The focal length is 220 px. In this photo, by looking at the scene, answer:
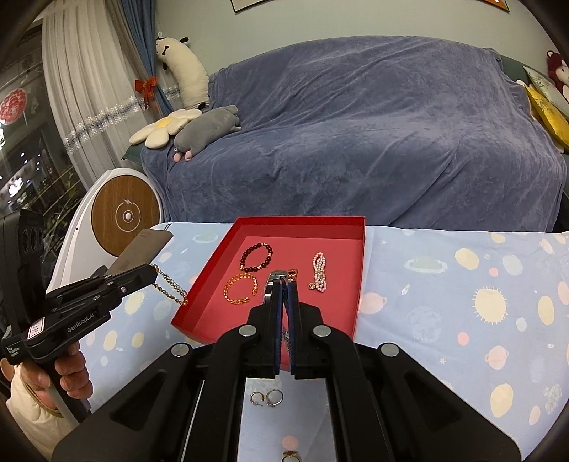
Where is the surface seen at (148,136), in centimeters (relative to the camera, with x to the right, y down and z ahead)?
(-81.7, -56.5, 104.1)

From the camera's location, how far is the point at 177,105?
1.50 metres

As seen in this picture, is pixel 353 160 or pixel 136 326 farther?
pixel 353 160

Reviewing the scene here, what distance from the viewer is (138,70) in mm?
1066

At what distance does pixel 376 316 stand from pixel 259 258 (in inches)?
8.75

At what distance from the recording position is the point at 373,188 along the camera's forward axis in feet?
2.35

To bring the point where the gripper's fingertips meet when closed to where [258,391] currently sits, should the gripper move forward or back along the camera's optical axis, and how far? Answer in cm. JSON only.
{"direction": "forward", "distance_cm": 8.2}

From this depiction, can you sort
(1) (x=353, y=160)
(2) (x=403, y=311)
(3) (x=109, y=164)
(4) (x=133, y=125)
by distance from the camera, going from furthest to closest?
(4) (x=133, y=125)
(3) (x=109, y=164)
(1) (x=353, y=160)
(2) (x=403, y=311)

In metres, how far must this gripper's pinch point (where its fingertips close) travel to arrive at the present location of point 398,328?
0.19

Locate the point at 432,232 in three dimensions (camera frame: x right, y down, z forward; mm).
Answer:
(262, 4, 323)

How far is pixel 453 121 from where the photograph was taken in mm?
643

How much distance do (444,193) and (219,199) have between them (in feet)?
3.15

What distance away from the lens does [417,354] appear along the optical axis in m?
0.19

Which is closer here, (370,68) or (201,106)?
(370,68)

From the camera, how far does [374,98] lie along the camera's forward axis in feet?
2.80

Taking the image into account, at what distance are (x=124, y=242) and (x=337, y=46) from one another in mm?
1609

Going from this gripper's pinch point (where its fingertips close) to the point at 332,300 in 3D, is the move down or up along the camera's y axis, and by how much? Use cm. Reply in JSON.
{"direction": "down", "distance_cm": 6.0}

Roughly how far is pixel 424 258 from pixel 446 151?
54.6cm

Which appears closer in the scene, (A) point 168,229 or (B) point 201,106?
(A) point 168,229

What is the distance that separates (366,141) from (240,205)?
607 mm

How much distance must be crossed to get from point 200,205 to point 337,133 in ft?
2.47

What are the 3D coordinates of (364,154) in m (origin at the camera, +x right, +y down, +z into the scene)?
(0.276, -0.264, 0.690)

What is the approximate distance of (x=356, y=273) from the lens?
0.31 meters

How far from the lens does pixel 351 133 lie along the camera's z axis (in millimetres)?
742

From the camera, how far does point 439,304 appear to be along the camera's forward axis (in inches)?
9.04

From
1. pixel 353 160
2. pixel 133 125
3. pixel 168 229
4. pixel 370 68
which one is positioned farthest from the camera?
pixel 133 125

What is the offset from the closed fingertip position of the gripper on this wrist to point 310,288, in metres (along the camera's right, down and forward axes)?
(0.037, 0.048, 0.183)
